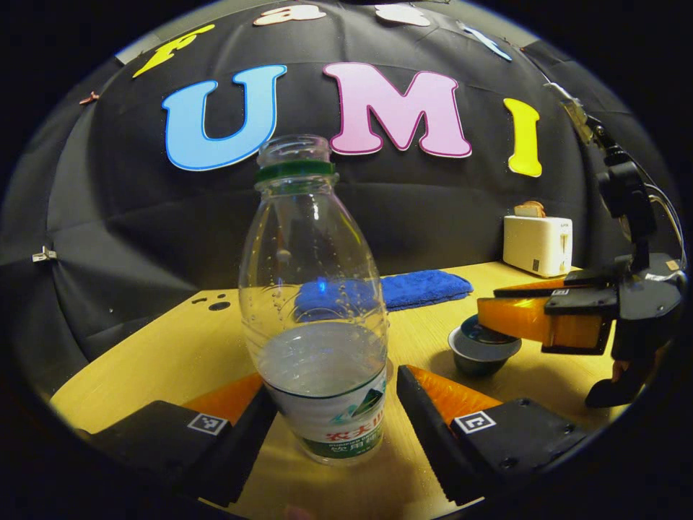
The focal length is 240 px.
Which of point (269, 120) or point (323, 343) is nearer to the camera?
point (323, 343)

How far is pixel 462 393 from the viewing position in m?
0.095

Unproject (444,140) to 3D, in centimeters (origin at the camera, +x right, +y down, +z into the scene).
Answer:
(24.9, -34.2, 47.9)

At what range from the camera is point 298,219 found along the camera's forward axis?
0.087 metres

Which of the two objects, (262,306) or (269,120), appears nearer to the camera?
(262,306)

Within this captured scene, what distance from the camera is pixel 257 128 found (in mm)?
406

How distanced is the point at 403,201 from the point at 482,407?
522 millimetres

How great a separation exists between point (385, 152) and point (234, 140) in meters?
0.342

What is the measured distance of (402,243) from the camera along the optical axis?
57.2cm

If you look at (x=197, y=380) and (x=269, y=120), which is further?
(x=269, y=120)

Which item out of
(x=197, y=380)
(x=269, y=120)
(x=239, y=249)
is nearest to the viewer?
(x=197, y=380)

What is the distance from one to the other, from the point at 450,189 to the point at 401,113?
251 mm

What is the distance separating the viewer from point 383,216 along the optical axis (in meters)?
0.543

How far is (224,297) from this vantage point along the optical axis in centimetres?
54.9

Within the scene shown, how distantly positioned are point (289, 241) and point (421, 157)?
0.537 metres

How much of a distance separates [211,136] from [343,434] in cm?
60.2

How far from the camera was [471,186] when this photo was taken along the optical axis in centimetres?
54.3

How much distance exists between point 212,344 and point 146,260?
1.361ft

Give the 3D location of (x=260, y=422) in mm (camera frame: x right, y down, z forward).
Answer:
(-44, 95, 86)

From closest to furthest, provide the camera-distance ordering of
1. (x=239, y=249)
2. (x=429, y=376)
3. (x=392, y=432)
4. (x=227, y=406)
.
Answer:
(x=227, y=406) < (x=429, y=376) < (x=392, y=432) < (x=239, y=249)

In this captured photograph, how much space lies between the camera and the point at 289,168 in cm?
8.5

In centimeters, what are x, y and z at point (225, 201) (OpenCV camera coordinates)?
(-27.6, -15.3, 47.2)

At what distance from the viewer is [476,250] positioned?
0.610 meters
